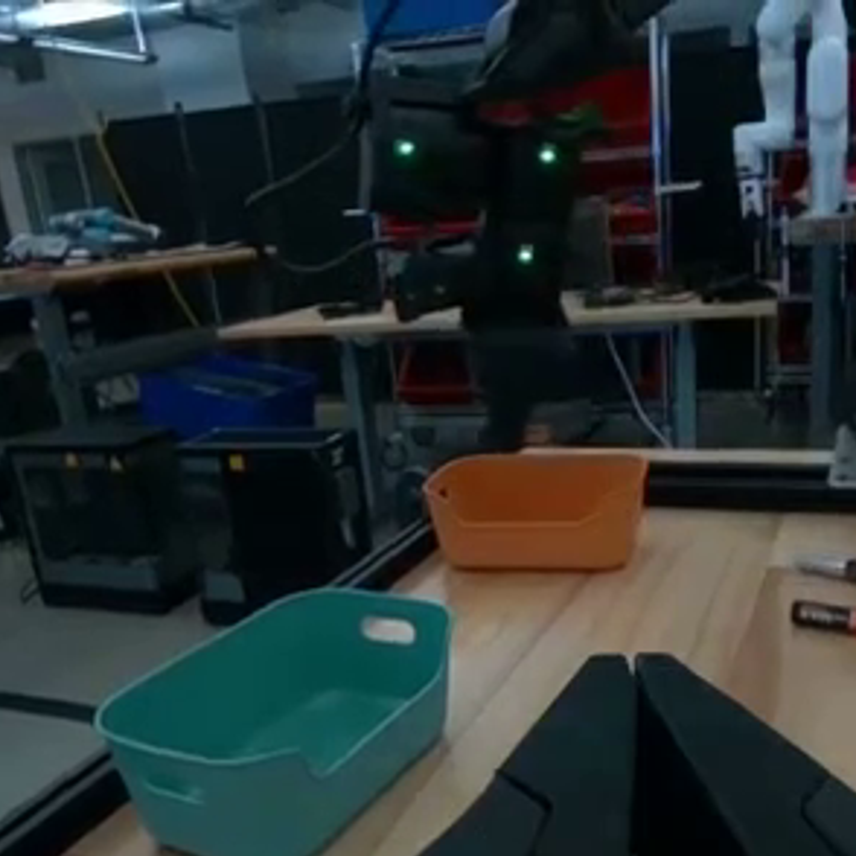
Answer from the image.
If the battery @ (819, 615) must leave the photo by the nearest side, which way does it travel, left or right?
Right.
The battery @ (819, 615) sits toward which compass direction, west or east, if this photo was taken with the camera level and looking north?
East.
